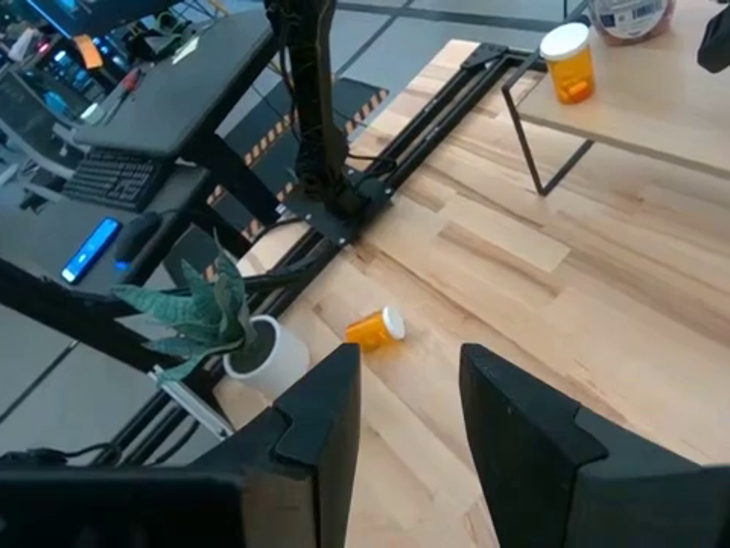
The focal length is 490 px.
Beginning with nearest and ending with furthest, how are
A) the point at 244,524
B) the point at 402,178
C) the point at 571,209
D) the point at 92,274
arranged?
the point at 244,524, the point at 571,209, the point at 402,178, the point at 92,274

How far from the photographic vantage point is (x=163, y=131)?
42.30 inches

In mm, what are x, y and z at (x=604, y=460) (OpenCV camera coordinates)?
(29, 22, 58)

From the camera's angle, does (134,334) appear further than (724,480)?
Yes

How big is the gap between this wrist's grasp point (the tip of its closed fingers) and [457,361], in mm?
497

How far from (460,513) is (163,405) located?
508 mm

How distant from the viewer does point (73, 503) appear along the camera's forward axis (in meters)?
0.035

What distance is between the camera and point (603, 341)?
518 mm

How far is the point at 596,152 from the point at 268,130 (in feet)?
7.355

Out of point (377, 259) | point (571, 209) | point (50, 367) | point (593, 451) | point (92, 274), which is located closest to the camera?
point (593, 451)

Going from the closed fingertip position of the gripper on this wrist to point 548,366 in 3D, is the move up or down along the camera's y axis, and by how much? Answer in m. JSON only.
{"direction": "down", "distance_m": 0.080}

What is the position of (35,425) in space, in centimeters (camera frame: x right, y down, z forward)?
(-163.4, 75.2, 243.4)

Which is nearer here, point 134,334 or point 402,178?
point 134,334

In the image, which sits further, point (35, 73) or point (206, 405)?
point (35, 73)

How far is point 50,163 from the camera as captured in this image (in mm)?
2687

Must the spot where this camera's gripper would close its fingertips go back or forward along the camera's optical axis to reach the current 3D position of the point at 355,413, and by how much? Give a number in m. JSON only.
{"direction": "back", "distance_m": 0.019}

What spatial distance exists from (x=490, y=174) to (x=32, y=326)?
128.03 inches

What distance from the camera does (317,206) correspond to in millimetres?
843

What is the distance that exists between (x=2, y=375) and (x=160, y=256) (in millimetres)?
2614

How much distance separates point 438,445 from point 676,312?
0.926 feet

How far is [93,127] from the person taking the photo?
1327mm

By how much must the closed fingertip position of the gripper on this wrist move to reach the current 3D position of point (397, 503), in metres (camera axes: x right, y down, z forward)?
(0.025, 0.229, 0.422)

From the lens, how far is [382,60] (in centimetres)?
279.0

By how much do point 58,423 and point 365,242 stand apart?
7.481ft

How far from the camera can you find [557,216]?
629 millimetres

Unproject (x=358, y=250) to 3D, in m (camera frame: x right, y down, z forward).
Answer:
(-0.011, -0.037, 0.777)

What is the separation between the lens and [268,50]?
106.2 cm
